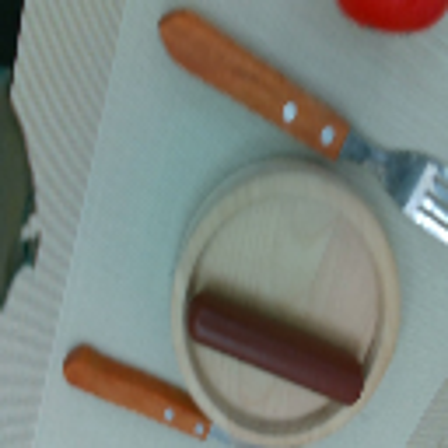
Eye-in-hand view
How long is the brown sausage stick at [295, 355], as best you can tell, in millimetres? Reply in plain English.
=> Maybe 110 millimeters.
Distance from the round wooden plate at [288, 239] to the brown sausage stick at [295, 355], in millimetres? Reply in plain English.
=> My estimate is 54 millimeters.
